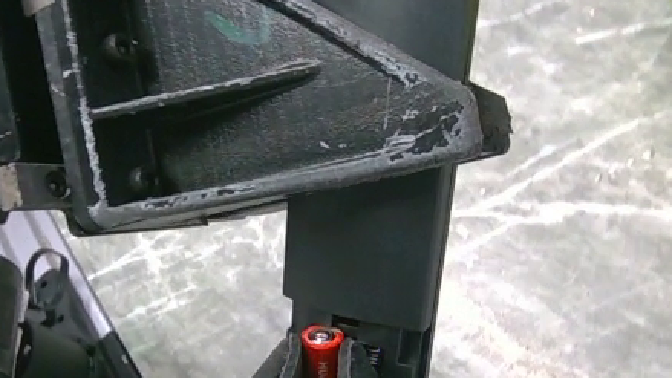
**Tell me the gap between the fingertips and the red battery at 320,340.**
0.007 m.

